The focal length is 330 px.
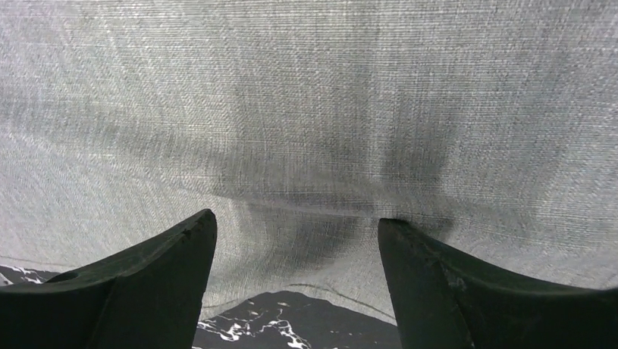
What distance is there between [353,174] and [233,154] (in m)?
0.06

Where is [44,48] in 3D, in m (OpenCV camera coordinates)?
(-0.117, -0.056, 0.141)

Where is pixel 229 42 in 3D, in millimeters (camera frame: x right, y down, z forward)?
(-30, -50, 123)

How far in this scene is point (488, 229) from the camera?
14.9 cm

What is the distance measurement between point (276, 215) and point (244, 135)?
4.7 cm

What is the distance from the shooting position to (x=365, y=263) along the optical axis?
0.18 meters

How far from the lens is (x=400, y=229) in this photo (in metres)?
0.12

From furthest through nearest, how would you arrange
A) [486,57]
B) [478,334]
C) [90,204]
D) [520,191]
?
[90,204]
[520,191]
[486,57]
[478,334]

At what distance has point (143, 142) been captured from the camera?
0.16m

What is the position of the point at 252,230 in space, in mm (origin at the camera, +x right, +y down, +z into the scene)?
(-31, 31, 180)

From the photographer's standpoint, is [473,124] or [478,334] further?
[473,124]

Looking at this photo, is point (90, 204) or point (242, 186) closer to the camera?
point (242, 186)

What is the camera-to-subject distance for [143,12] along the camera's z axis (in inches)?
4.86

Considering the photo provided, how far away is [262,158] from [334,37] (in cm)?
6.2

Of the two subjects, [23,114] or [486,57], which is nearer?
[486,57]

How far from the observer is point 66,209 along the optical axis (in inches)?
8.05

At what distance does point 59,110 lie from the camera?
0.521ft

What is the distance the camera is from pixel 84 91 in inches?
5.89

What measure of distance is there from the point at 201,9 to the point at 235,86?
30 mm

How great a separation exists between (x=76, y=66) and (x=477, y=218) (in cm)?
19.1

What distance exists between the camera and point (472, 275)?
0.08m

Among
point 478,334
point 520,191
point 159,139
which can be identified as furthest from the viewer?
point 159,139

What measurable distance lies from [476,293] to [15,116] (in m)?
0.22
